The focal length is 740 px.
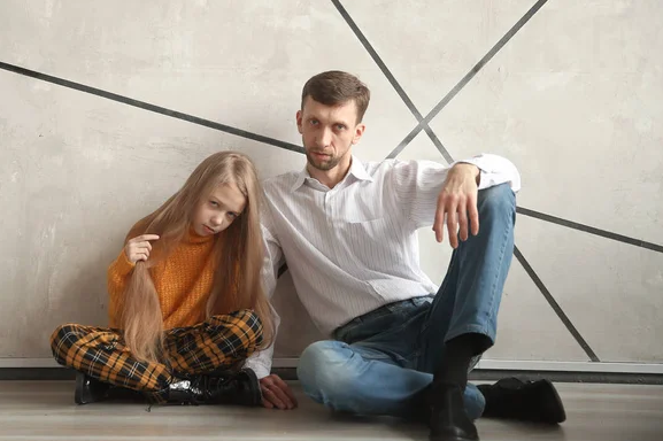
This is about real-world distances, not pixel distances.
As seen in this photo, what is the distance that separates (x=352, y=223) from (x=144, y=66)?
2.82 feet

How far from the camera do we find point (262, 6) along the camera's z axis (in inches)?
92.8

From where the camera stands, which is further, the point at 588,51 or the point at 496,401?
the point at 588,51

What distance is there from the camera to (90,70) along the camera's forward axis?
233 centimetres

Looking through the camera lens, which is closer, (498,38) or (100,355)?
(100,355)

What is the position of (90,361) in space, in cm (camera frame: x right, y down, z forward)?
(-62, 36, 189)

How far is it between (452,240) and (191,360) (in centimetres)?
83

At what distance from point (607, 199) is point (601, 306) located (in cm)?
35

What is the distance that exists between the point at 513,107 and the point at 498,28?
258 millimetres

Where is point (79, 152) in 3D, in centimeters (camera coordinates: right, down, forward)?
(-79, -22, 233)

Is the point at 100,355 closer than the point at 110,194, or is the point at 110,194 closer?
the point at 100,355

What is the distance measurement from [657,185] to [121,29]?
179 cm

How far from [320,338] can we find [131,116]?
0.92 m

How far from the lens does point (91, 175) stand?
2336 millimetres

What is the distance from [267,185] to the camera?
2244 millimetres

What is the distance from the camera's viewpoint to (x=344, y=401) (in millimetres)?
1693

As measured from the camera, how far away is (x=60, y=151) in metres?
2.32

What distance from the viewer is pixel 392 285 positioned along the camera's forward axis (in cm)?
204

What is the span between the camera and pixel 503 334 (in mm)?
2396

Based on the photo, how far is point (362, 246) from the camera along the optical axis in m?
2.08

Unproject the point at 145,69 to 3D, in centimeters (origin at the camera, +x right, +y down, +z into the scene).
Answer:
(-59, -48, 234)
